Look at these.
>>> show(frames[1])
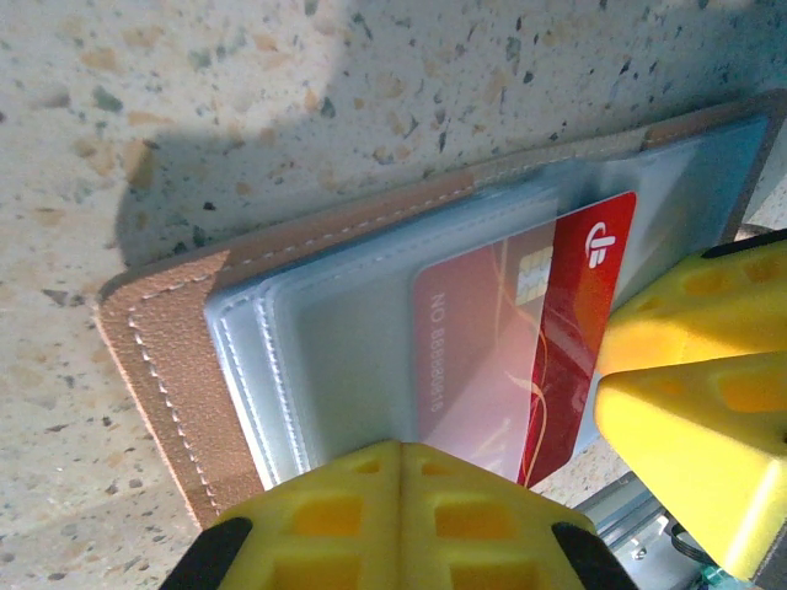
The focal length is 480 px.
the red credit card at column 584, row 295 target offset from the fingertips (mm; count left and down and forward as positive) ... (-39, -26, 24)
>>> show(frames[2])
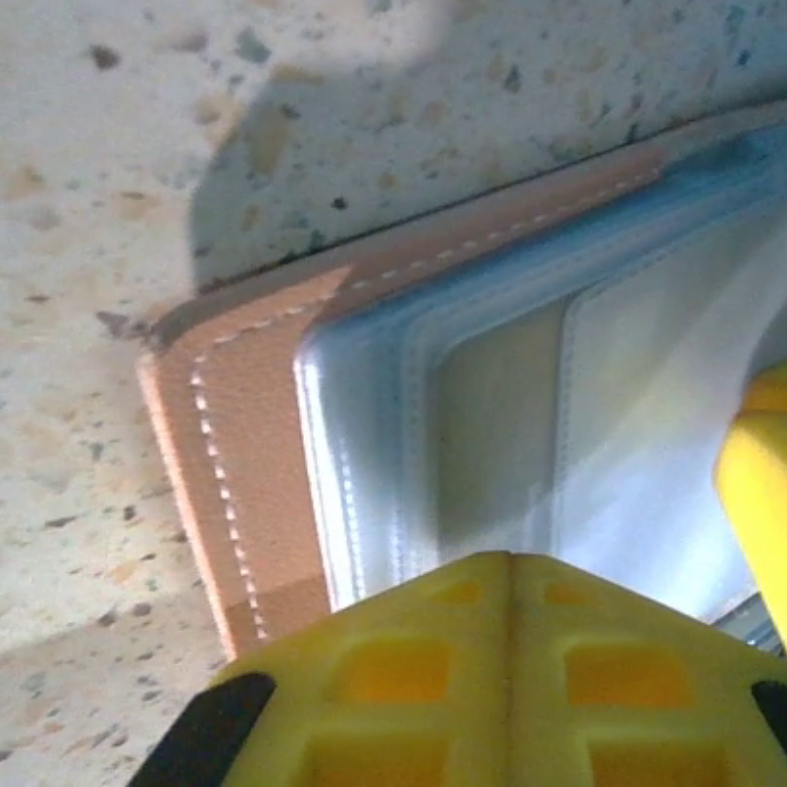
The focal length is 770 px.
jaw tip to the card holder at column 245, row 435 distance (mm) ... 41
